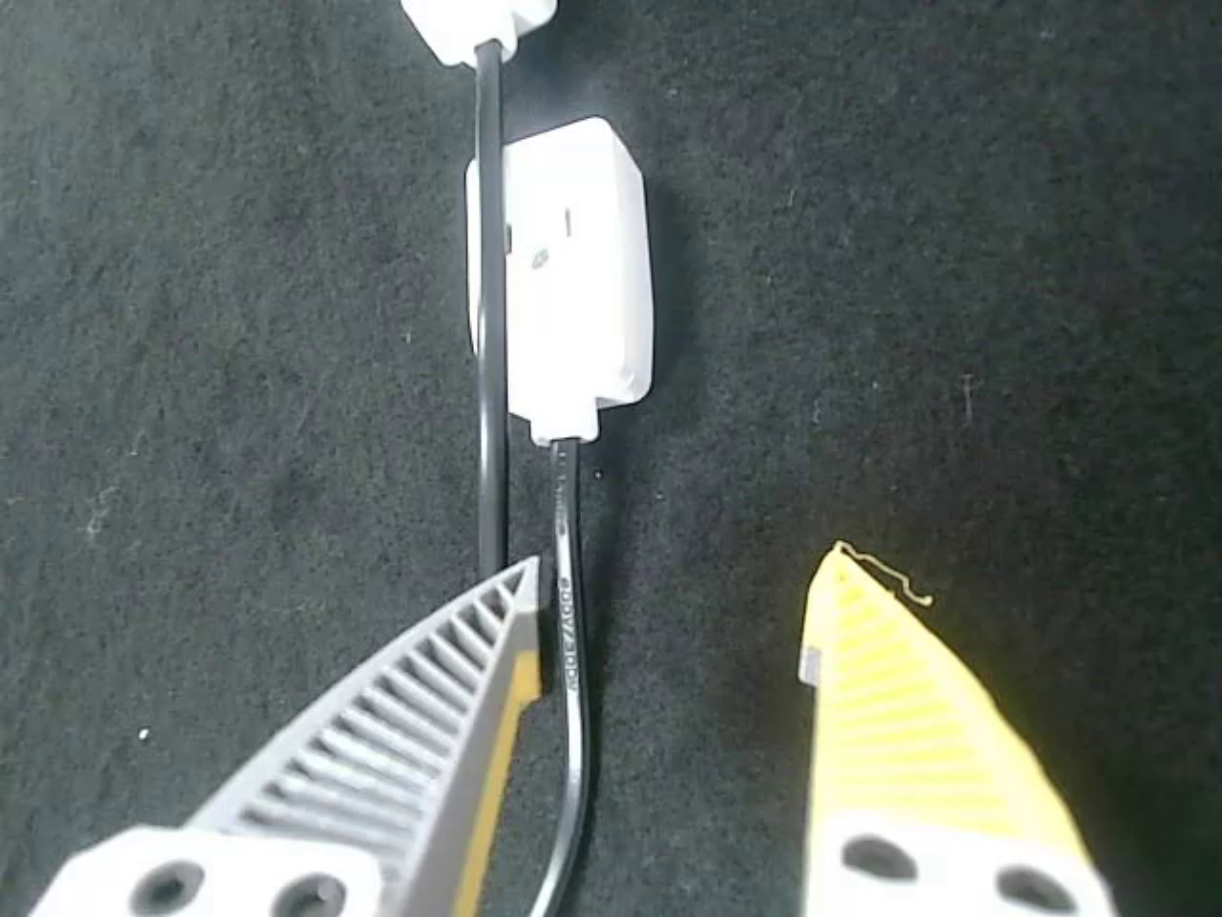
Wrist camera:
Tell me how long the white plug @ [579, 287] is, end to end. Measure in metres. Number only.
0.056
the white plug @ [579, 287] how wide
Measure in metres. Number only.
0.026
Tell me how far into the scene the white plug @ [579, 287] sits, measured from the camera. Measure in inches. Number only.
5.8
